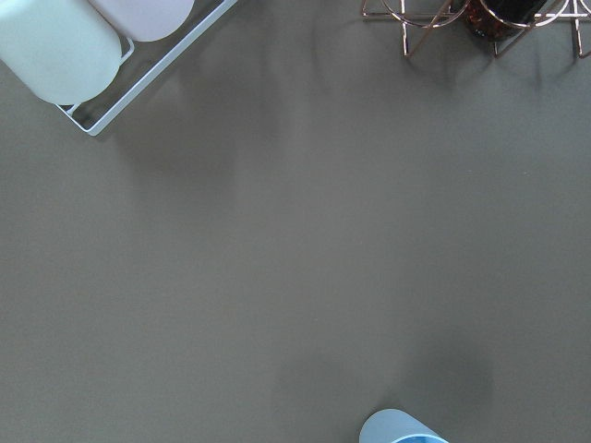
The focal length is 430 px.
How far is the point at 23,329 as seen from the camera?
0.372 m

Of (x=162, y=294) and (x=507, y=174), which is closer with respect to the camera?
(x=162, y=294)

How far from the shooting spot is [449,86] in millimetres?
411

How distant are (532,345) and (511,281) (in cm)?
6.2

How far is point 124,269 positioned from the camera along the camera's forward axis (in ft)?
1.251

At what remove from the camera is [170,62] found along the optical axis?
0.397m

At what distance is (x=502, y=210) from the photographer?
40.5cm

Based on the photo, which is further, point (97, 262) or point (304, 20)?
point (304, 20)

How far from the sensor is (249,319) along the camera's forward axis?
384 mm

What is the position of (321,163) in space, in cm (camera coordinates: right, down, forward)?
(2.4, -5.6, 39.8)

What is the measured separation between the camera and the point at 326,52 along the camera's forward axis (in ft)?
1.333

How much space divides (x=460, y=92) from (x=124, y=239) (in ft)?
1.120

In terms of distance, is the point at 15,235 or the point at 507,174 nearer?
the point at 15,235

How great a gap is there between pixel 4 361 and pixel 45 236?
0.369 ft

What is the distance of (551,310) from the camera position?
1.313ft

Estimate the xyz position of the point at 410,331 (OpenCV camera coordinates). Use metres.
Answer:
(0.104, 0.098, 0.391)

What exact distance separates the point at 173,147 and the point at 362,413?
294 millimetres

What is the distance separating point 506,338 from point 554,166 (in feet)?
0.557

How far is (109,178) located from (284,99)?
0.575ft

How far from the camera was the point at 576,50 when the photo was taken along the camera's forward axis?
421 millimetres

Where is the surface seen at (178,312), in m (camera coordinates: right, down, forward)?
(-0.104, 0.079, 0.381)
